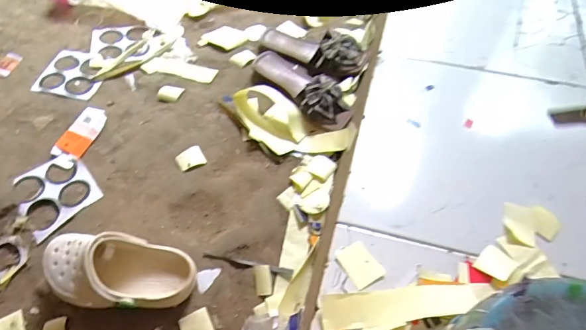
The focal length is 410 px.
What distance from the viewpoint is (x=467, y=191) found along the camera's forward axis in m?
0.616

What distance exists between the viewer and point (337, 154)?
2.577 feet

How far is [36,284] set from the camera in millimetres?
692

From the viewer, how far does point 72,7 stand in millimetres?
1019

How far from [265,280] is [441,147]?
356 mm

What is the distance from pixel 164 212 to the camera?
71.2 centimetres

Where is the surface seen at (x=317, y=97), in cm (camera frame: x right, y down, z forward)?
(4.8, -13.0, 80.2)

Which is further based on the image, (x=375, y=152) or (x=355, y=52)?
(x=355, y=52)

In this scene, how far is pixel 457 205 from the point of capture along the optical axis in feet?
1.980

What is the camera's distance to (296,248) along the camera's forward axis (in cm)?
68.2

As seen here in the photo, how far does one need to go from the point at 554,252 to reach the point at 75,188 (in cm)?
77.5

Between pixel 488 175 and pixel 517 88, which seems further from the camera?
pixel 517 88

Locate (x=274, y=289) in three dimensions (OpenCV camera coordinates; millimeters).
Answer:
(-29, 194, 647)

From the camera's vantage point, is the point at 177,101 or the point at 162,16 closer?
the point at 177,101

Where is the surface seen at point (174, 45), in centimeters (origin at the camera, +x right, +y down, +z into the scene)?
(-27.3, -27.5, 95.0)

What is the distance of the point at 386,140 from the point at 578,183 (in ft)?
0.938

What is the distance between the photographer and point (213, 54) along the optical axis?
3.059ft

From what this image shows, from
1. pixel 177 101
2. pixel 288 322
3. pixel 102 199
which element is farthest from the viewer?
pixel 177 101

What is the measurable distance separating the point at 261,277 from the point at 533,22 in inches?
28.79

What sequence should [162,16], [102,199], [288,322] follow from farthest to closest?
[162,16]
[102,199]
[288,322]

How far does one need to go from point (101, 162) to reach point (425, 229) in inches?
23.12

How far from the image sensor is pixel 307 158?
786 mm

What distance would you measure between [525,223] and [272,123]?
18.53 inches
